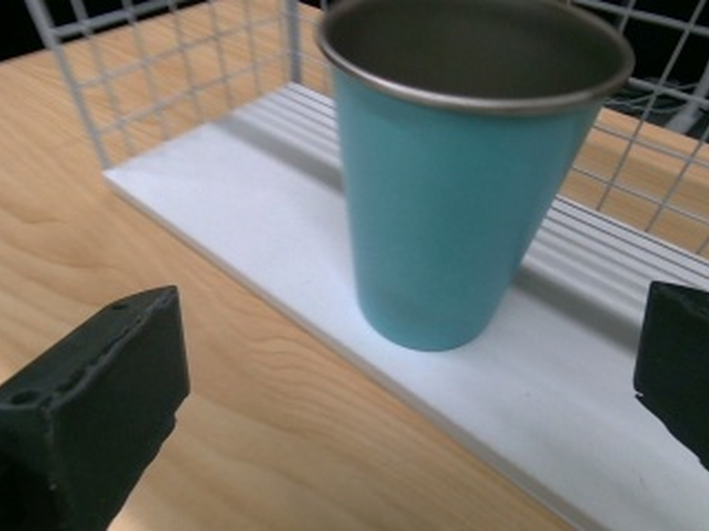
How far does pixel (47, 251) lie from the point of view of this shot? Roughly is fine. Answer in a sentence. Answer: It's roughly 10 inches from the lens.
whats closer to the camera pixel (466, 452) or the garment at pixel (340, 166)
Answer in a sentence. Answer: No garment in view, so I can't say.
At which pixel can you see the teal cup, and how far away, in inches? Answer: (450, 189), 5 inches
